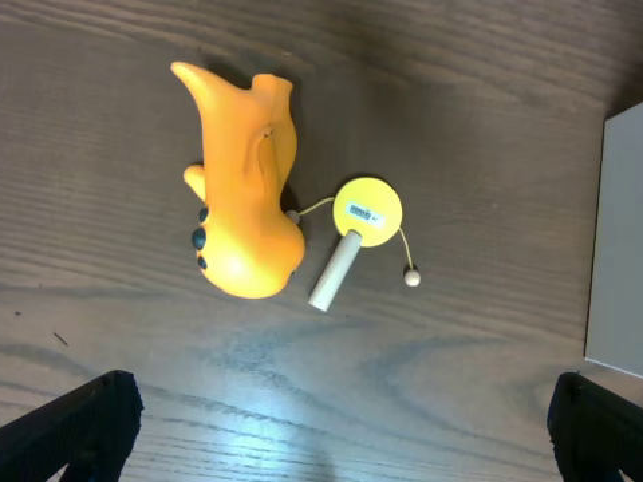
[request] pointing line of jaws within 30 mm of the orange toy animal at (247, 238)
(1) Yes
(2) No
[reply] 2
[request] What is the projected distance from the fingertips to the orange toy animal along the approach direction?
(1) 156 mm
(2) 82 mm
[reply] 1
